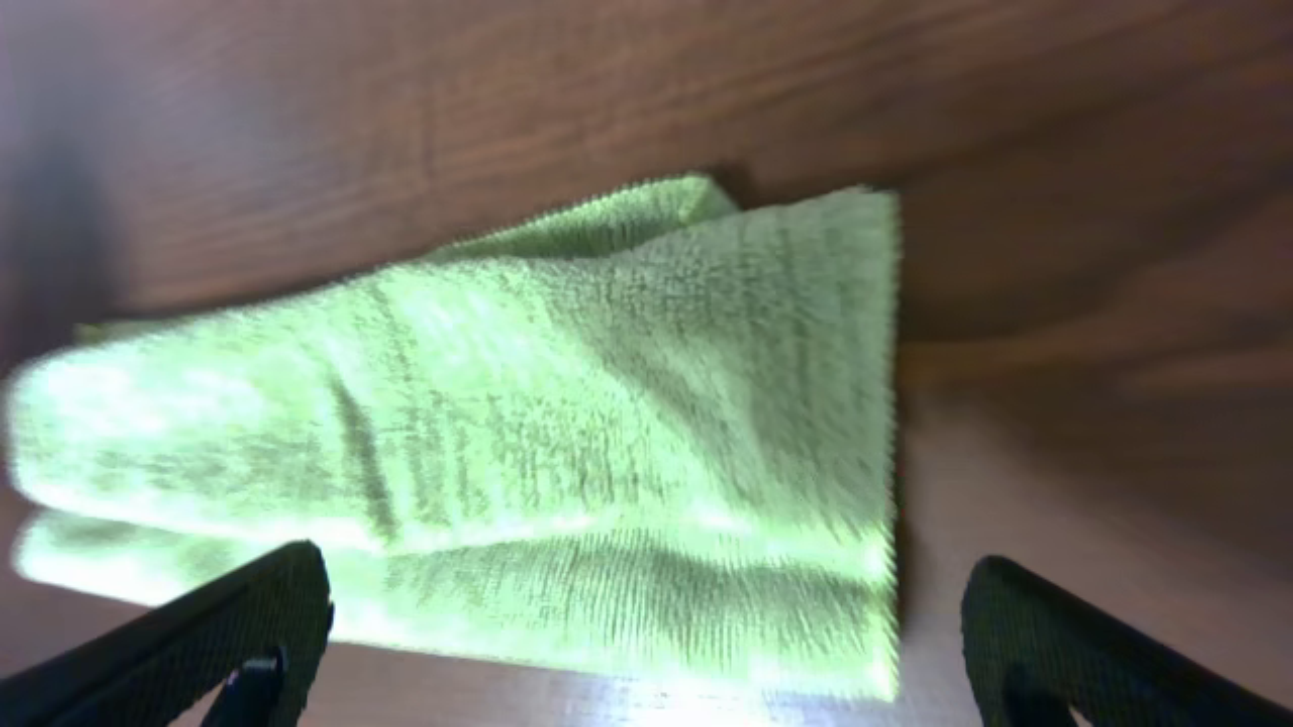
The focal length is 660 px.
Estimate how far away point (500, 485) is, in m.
0.167
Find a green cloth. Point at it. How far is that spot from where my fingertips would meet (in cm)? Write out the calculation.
Where the fingertips would meet: pixel (639, 601), depth ~ 9.5 cm
Green cloth: pixel (558, 421), depth ~ 16.0 cm
Forward = object depth - fingertip depth = 16.0 - 9.5 = 6.5 cm
Right of the fingertips ~ -2.0 cm
Down from the fingertips ~ -2.0 cm
Distance = sqrt(forward**2 + right**2 + down**2) = sqrt(6.5**2 + (-2.0)**2 + (-2.0)**2) = 7.1 cm
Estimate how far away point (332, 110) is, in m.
0.222
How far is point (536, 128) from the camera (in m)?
0.187
